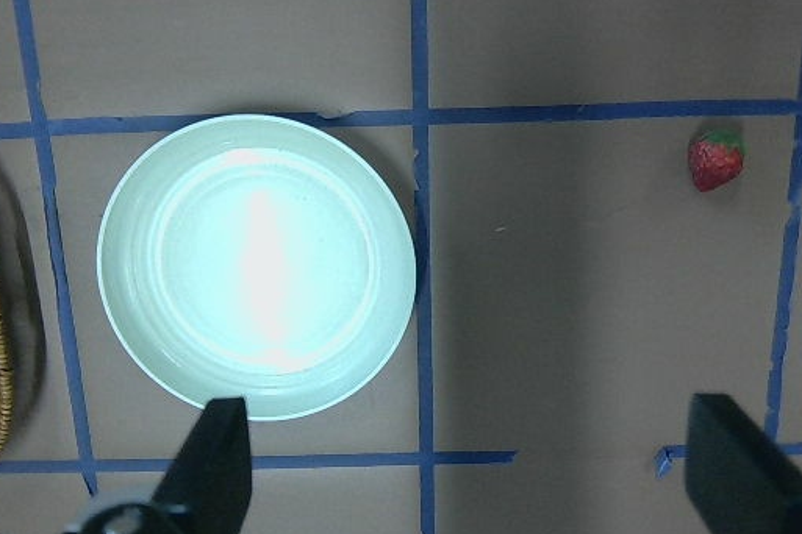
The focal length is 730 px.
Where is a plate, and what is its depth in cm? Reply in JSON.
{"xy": [257, 258], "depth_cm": 46.8}
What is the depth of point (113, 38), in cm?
44.3
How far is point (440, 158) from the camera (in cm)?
46.0
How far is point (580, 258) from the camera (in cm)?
47.5
